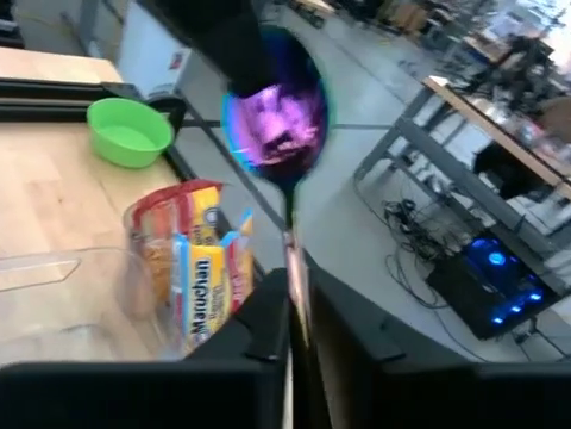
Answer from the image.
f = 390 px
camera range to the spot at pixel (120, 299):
0.4 m
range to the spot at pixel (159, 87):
2.1 m
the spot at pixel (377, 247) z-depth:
2.3 m
